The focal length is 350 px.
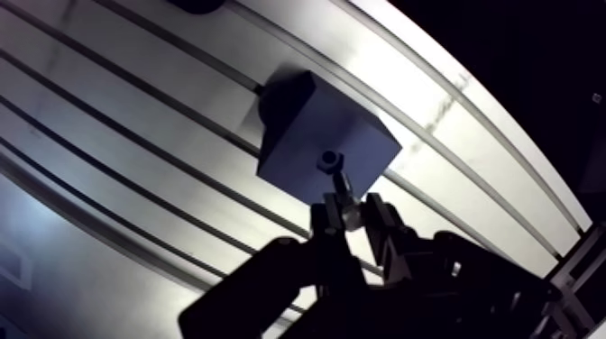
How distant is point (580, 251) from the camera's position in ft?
5.42

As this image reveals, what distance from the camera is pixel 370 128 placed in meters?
0.23

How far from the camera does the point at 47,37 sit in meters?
0.25

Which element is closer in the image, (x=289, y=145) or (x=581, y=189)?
(x=289, y=145)

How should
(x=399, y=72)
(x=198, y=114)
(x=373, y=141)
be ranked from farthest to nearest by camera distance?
(x=198, y=114)
(x=399, y=72)
(x=373, y=141)

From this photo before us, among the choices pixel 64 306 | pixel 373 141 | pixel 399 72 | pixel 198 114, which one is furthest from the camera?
pixel 64 306

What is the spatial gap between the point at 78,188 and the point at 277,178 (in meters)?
0.24

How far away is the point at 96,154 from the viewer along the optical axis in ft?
1.01

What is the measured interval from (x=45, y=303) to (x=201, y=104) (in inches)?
15.79

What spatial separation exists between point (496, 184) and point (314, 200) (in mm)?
218

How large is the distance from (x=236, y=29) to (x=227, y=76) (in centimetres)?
4.2

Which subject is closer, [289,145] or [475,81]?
[289,145]

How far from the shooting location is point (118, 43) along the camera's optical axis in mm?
262

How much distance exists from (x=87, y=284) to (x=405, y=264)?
416mm

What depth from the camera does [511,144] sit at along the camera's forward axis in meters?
0.31

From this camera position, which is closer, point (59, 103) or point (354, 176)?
point (354, 176)

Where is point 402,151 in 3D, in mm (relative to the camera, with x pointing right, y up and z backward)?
(104, 20, -309)

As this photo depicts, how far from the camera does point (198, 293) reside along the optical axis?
0.37 metres

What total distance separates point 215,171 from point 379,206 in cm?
19.4

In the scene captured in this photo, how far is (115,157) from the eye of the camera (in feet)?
1.02

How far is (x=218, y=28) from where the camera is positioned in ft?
0.85

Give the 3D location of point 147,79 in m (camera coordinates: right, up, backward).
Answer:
(-0.125, 0.082, -0.277)

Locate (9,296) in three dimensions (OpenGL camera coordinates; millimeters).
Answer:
(-453, -199, -396)
